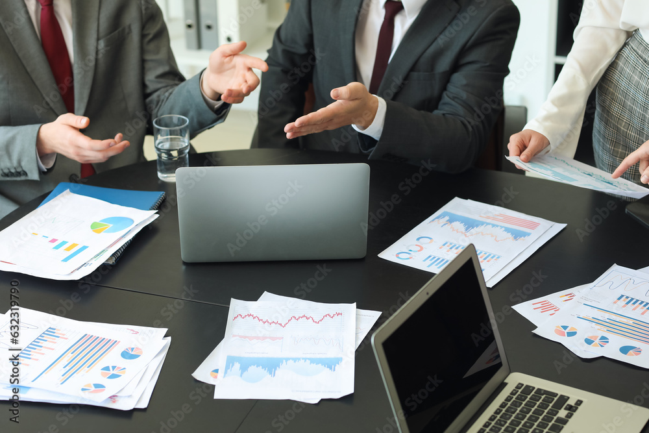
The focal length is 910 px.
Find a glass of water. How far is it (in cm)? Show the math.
Position in the image: (171, 145)
Endpoints: (169, 181), (172, 114)
Span in the image = sqrt((172 - 169)^2 + (181 - 114)^2) = 67 px
Physical span ≈ 13.1 cm
Distance = focal length * physical span / span in the image = 910 * 13.1 / 67 = 177.9 cm
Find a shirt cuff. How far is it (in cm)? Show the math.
Position in the image: (376, 121)
Endpoints: (369, 136), (385, 100)
Span in the image = sqrt((385 - 369)^2 + (136 - 100)^2) = 39 px
Physical span ≈ 7.9 cm
Distance = focal length * physical span / span in the image = 910 * 7.9 / 39 = 184.3 cm
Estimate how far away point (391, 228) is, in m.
1.608
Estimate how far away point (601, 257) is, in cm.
151.3
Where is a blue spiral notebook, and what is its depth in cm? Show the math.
Position in the image: (113, 198)
Endpoints: (51, 192), (156, 209)
Span in the image = sqrt((156 - 51)^2 + (209 - 192)^2) = 106 px
Physical span ≈ 19.6 cm
Distance = focal length * physical span / span in the image = 910 * 19.6 / 106 = 168.3 cm
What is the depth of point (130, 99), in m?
2.061
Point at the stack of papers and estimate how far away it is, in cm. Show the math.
Position in the image: (287, 350)
Endpoints: (192, 374), (378, 318)
Span in the image = sqrt((378 - 192)^2 + (374 - 318)^2) = 194 px
Physical span ≈ 27.7 cm
Distance = focal length * physical span / span in the image = 910 * 27.7 / 194 = 129.9 cm
